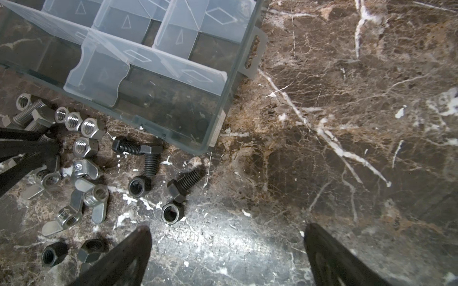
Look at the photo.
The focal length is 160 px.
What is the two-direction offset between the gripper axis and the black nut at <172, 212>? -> left by 2.4 inches, down by 2.4 inches
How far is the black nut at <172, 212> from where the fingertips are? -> approximately 4.4 inches
